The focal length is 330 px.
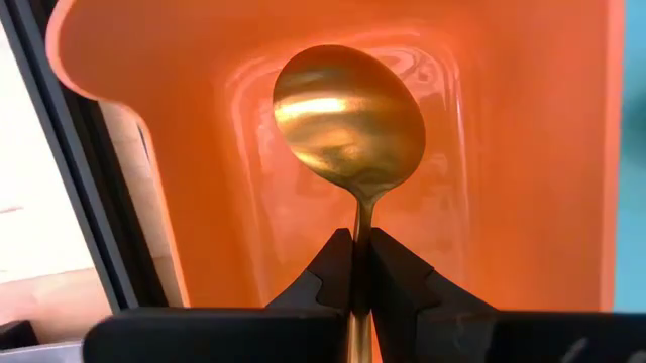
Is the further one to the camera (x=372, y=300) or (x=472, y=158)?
(x=472, y=158)

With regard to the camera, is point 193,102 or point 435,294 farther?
point 193,102

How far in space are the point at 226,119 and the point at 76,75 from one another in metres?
0.080

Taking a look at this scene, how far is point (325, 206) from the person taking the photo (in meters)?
0.183

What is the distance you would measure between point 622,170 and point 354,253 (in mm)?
159

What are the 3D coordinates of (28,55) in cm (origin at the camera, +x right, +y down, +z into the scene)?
(-16.1, -7.0, 17.5)

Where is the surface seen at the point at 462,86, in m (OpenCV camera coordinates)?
(0.067, -0.048, 0.160)

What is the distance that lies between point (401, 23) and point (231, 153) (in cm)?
10.9

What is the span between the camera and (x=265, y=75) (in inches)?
6.80

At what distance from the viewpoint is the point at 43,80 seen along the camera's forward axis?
175 millimetres

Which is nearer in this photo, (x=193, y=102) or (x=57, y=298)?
(x=193, y=102)

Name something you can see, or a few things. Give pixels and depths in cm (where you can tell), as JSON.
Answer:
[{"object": "gold spoon", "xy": [347, 115]}, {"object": "bowl", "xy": [414, 227], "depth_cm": 17.8}]

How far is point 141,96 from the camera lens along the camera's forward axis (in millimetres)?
126

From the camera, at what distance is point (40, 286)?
228 millimetres

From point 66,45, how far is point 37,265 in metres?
0.203

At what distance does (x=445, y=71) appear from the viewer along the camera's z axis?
0.160 metres

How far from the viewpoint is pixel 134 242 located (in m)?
0.194

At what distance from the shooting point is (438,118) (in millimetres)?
164
